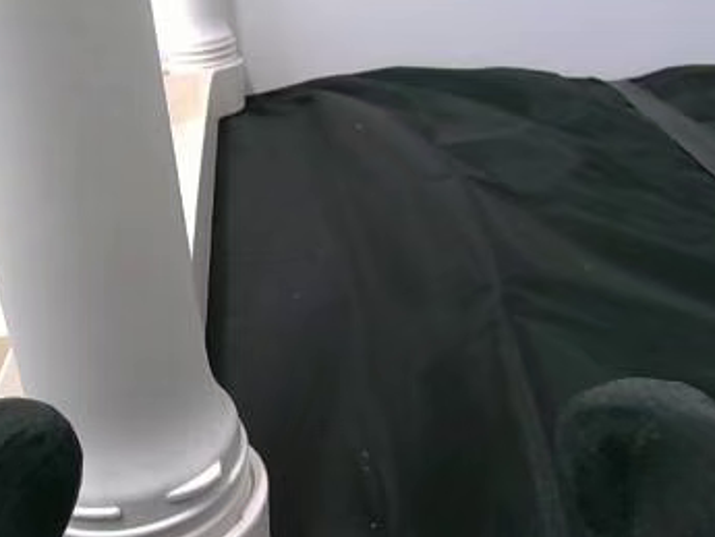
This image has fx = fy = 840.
### In this picture, how far from the camera is the spot at pixel (608, 67)?
55.3 cm.

### Estimate depth: the spot at pixel (496, 251).
35.3 cm.

### Where along the depth axis is the spot at pixel (282, 299), counting from the camera?
32.2 cm.

### What's farther from the viewpoint: the spot at pixel (226, 430) or the spot at pixel (564, 69)?
The spot at pixel (564, 69).

